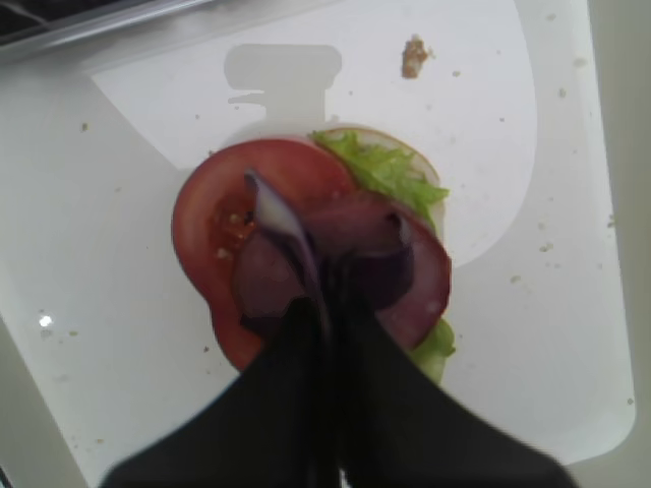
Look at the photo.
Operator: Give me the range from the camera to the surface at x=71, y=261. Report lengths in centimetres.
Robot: 18.4 centimetres
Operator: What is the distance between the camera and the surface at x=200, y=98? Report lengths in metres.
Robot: 0.171 metres
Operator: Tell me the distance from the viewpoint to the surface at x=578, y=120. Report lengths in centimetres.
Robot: 18.2 centimetres
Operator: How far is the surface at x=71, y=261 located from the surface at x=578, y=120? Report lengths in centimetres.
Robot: 19.1 centimetres
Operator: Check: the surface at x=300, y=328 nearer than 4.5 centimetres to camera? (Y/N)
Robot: N
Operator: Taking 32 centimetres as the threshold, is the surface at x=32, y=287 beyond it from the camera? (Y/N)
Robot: N
